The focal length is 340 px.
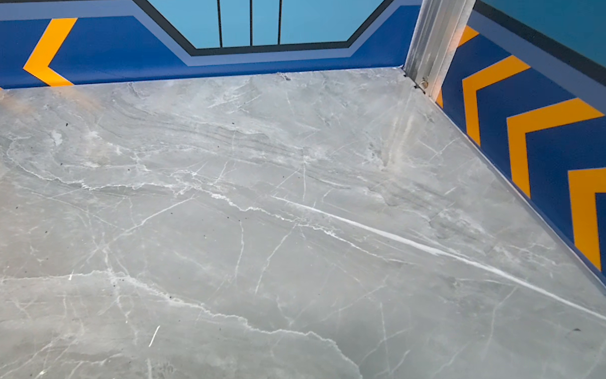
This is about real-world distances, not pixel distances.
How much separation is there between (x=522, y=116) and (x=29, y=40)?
1.745 ft

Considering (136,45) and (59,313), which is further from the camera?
(136,45)

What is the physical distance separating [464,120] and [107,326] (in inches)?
17.21

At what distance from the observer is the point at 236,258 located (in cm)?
22.0

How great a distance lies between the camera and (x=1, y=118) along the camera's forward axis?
302 mm

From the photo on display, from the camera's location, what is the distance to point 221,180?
273 millimetres

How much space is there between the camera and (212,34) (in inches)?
16.08

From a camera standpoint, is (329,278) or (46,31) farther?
(46,31)

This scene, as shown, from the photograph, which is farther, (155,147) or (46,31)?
(46,31)

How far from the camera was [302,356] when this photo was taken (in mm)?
181

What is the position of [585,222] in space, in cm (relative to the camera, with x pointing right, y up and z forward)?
(23.8, -2.8, 32.1)

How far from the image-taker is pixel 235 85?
1.264 feet

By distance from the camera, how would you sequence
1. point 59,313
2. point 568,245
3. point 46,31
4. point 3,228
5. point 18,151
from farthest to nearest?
point 46,31 → point 568,245 → point 18,151 → point 3,228 → point 59,313

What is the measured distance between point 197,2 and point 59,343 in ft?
1.156

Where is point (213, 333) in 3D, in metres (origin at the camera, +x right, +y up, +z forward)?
(-0.051, -0.076, 0.183)

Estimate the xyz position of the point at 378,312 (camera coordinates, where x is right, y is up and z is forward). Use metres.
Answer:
(0.044, -0.069, 0.205)

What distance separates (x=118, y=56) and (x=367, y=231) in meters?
0.352

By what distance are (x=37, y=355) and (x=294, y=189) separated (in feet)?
0.638

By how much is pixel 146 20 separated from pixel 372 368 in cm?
39.8

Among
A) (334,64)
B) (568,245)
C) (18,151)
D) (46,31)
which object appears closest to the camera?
(18,151)

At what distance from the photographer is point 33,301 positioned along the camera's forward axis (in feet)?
0.591

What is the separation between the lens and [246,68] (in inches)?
17.49

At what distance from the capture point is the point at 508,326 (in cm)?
20.9
